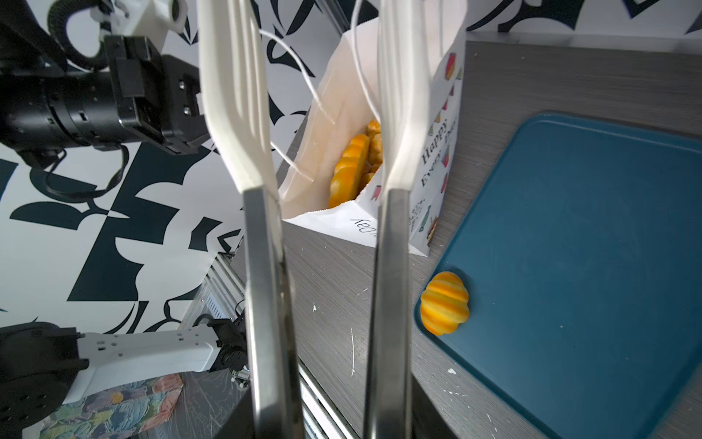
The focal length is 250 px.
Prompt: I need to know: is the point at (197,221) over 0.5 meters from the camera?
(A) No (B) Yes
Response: B

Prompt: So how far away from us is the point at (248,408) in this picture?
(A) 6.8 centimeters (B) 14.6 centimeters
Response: A

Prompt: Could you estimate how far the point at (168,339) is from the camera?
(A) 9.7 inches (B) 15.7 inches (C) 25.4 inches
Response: B

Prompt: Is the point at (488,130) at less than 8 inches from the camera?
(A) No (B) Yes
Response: A

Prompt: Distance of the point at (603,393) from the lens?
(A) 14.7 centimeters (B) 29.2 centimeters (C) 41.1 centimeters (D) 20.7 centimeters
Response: B

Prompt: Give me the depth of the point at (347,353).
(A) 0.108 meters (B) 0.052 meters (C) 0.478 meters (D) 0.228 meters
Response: C

